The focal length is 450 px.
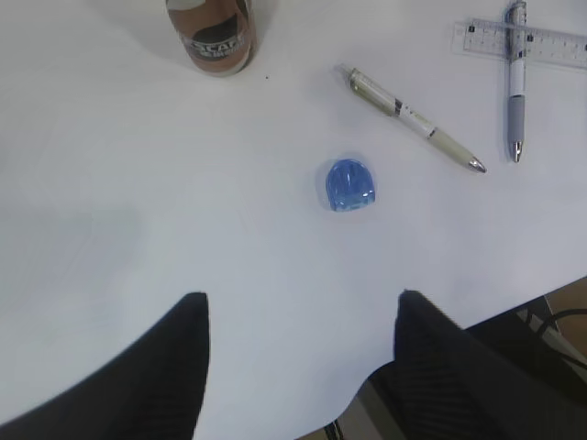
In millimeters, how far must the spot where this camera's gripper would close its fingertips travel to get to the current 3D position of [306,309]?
250

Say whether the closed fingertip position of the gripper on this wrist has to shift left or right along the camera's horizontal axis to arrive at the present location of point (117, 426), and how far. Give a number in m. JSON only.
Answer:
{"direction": "left", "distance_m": 0.027}

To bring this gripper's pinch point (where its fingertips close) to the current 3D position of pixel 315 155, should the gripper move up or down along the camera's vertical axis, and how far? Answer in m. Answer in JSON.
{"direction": "up", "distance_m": 0.074}

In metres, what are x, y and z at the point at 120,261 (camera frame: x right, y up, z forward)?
(-0.140, -0.045, 0.366)

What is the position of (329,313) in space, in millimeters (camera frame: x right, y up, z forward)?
(28, -87, 365)

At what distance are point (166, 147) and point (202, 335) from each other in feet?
0.951

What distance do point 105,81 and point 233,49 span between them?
123 millimetres

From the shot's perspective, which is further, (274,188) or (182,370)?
(274,188)

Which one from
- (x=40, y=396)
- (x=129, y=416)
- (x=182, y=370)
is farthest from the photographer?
(x=40, y=396)

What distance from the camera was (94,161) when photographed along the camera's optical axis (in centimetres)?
37.3

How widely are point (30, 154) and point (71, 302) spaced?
0.125 metres

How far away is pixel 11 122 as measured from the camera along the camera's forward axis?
374mm

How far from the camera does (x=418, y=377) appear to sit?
102mm

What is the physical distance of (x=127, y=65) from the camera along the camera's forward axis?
0.380 m

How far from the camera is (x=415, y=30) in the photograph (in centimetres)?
38.8

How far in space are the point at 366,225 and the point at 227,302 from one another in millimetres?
130

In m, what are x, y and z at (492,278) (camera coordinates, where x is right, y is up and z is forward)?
(0.161, -0.059, 0.371)

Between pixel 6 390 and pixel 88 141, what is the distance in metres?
0.207

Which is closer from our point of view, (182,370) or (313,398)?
(182,370)

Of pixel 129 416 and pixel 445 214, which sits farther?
pixel 445 214

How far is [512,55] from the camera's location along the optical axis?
1.251ft

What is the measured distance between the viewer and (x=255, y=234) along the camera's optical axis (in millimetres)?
370

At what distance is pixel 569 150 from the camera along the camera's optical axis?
380 mm

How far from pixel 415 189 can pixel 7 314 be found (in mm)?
343

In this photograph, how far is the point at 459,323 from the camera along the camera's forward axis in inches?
14.46

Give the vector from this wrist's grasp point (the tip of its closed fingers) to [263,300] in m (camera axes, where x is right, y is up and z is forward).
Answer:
(-0.027, -0.045, 0.245)

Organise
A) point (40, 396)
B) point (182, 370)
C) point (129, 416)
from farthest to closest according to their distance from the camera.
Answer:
1. point (40, 396)
2. point (182, 370)
3. point (129, 416)
